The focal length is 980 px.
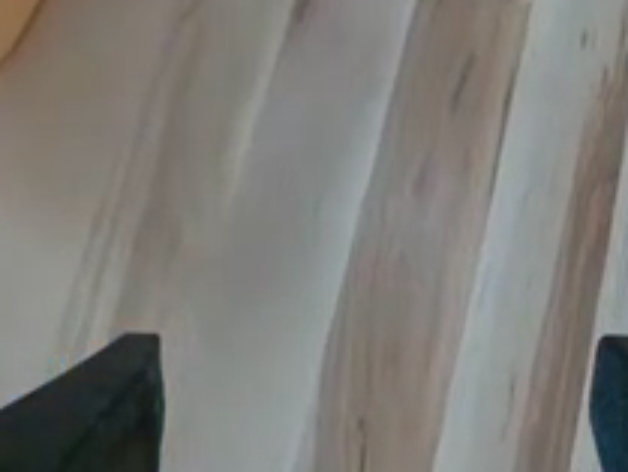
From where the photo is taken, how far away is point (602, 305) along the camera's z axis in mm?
342

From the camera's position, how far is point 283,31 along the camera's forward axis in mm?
362

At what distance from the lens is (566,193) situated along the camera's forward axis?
1.157 ft

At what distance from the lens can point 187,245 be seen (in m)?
0.335

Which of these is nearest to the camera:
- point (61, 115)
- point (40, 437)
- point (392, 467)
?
point (40, 437)

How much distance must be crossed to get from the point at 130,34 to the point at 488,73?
133 mm

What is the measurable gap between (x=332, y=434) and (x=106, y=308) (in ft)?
0.281

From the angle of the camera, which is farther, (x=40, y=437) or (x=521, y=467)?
(x=521, y=467)

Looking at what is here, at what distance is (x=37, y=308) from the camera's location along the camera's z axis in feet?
1.061

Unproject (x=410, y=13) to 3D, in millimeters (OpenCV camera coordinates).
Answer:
(36, -85, 369)

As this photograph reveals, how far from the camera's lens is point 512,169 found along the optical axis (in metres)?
0.354

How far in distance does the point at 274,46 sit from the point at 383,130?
5.1cm

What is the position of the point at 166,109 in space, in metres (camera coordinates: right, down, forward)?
(-0.053, -0.045, 0.348)

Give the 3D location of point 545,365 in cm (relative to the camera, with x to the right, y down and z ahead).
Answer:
(7.9, 4.4, 33.4)

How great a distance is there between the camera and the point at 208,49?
0.356 m

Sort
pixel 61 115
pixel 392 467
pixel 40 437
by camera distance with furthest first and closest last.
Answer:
pixel 61 115
pixel 392 467
pixel 40 437

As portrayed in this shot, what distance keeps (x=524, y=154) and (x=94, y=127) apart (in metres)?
0.155

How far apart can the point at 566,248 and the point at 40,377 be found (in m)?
0.186

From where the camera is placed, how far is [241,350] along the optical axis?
32.6 centimetres

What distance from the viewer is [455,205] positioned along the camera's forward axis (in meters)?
0.348

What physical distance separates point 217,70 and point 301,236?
69 mm

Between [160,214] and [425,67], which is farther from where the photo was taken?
[425,67]
